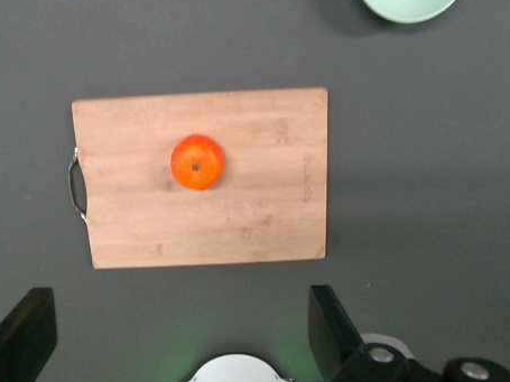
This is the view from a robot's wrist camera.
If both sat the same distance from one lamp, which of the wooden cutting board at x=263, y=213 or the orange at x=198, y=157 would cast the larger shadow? the wooden cutting board
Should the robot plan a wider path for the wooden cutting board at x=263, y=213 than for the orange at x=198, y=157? yes
